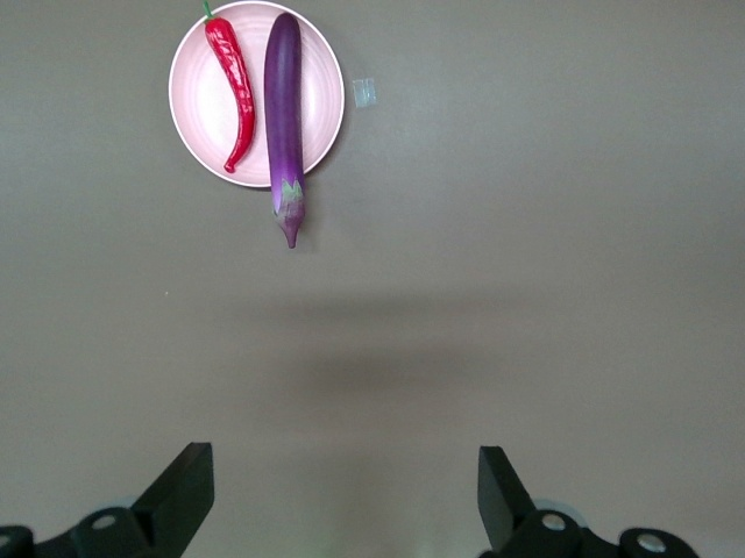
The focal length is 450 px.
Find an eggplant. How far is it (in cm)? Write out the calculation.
Pixel: (283, 66)
Opposite edges: (267, 131), (301, 130)
Apparent span = √((301 - 267)² + (131 - 130)²) = 34 px
Actual span ≈ 3.6 cm
Depth = focal length × actual span / apparent span = 450 × 3.6 / 34 = 47.6 cm
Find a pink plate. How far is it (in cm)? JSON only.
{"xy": [203, 101], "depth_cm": 52.3}
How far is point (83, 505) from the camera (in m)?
0.636
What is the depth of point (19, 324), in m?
0.589
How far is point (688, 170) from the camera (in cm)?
52.6
